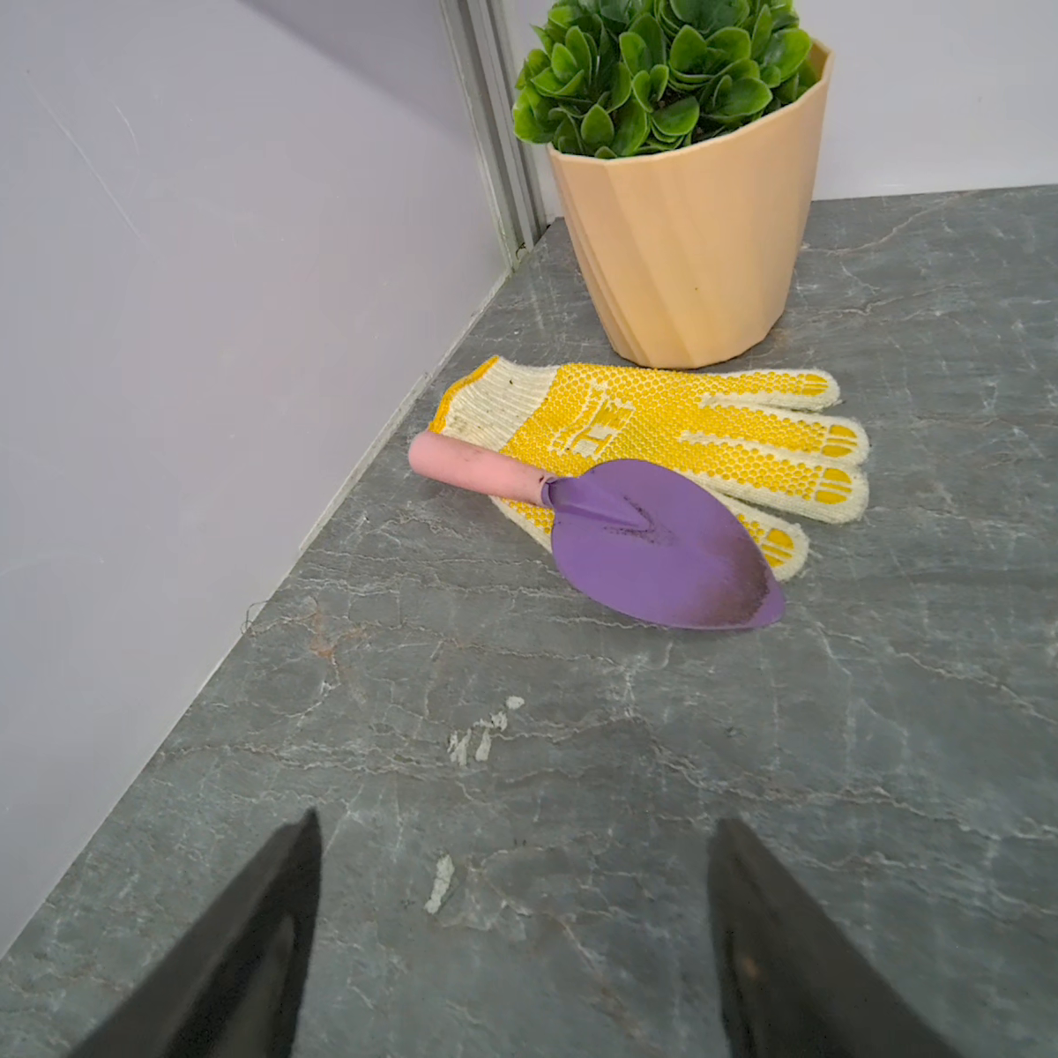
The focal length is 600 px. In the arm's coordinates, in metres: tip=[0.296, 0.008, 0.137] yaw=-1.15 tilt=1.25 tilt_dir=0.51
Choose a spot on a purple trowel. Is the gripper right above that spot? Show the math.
Purple trowel: at (656, 548)
Spot straight below the gripper: (598, 999)
Error right in the image ≈ 0.046 m
Error up in the image ≈ 0.139 m
Image right, in the arm's axes = (cos(yaw), sin(yaw)) = (cos(-1.15), sin(-1.15)) = (0.408, -0.913)
Image up, in the arm's axes = (-sin(yaw), cos(yaw)) = (0.913, 0.408)
Move = error right × image right + error up × image up = 0.046 × (0.408, -0.913) + 0.139 × (0.913, 0.408) = (0.146, 0.015) m
New position = tip + move = (0.296, 0.008) + (0.146, 0.015) = (0.442, 0.023) m
Length of the move = √(0.146² + 0.015²) = 0.147 m
Lined up (within 0.02 m)? 0.147 ≥ 0.02, so no
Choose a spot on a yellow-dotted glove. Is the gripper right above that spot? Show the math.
Yellow-dotted glove: at (732, 431)
Spot straight below the gripper: (598, 999)
Error right in the image ≈ 0.097 m
Error up in the image ≈ 0.212 m
Image right, in the arm's axes = (cos(yaw), sin(yaw)) = (cos(-1.15), sin(-1.15)) = (0.408, -0.913)
Image up, in the arm's axes = (-sin(yaw), cos(yaw)) = (0.913, 0.408)
Move = error right × image right + error up × image up = 0.097 × (0.408, -0.913) + 0.212 × (0.913, 0.408) = (0.233, -0.002) m
New position = tip + move = (0.296, 0.008) + (0.233, -0.002) = (0.529, 0.006) m
Length of the move = √(0.233² + (-0.002)²) = 0.233 m
Lined up (within 0.02 m)? 0.233 ≥ 0.02, so no
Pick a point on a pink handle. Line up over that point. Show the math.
Pink handle: at (450, 460)
Spot straight below the gripper: (598, 999)
Error right in the image ≈ -0.051 m
Error up in the image ≈ 0.224 m
Image right, in the arm's axes = (cos(yaw), sin(yaw)) = (cos(-1.15), sin(-1.15)) = (0.408, -0.913)
Image up, in the arm's axes = (-sin(yaw), cos(yaw)) = (0.913, 0.408)
Move = error right × image right + error up × image up = -0.051 × (0.408, -0.913) + 0.224 × (0.913, 0.408) = (0.184, 0.138) m
New position = tip + move = (0.296, 0.008) + (0.184, 0.138) = (0.480, 0.146) m
Length of the move = √(0.184² + 0.138²) = 0.230 m
Lined up before moving (within 0.02 m)? 0.230 ≥ 0.02, so no
